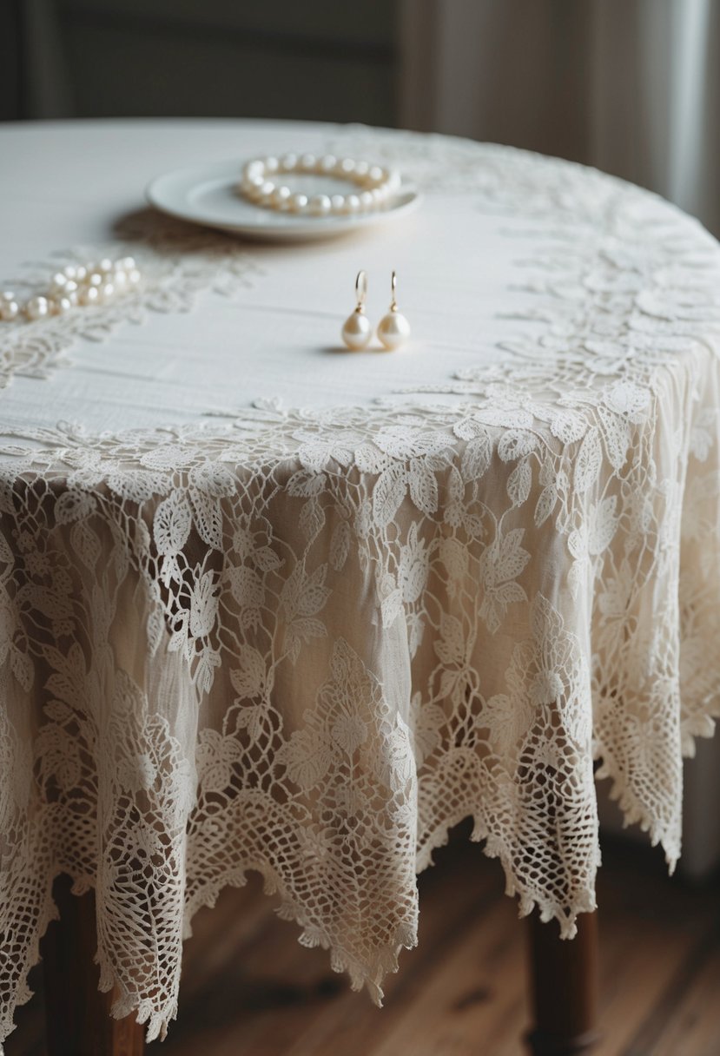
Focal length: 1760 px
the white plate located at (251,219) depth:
786 mm.
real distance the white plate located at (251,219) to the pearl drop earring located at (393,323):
146 mm.
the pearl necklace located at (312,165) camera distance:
848 mm.
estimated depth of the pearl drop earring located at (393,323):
668 mm.
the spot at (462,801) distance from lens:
661 mm.
